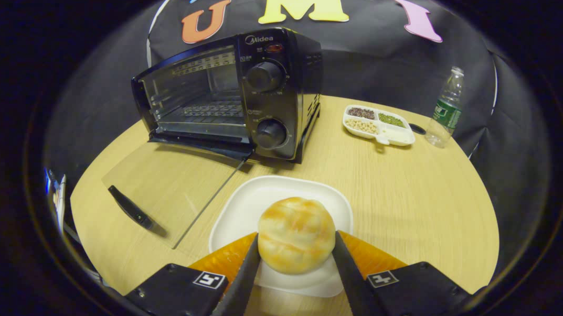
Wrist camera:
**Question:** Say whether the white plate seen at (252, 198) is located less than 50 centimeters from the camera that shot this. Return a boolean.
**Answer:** true

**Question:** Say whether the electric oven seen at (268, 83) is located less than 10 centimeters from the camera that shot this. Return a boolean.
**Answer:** false

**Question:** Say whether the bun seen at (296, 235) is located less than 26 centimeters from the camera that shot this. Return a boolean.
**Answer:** true

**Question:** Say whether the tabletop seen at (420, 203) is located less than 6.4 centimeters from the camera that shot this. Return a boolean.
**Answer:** false

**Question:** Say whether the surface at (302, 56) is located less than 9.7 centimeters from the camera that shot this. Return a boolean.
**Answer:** false

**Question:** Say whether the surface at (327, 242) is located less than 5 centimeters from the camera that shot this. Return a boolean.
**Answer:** false

